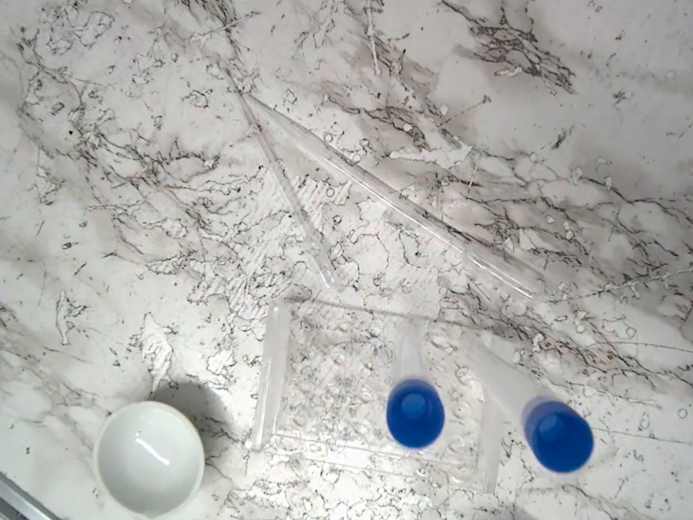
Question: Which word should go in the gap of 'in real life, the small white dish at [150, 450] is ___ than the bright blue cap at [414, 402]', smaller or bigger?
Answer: bigger

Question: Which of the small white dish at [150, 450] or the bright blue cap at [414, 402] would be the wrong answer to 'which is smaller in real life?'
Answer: the small white dish

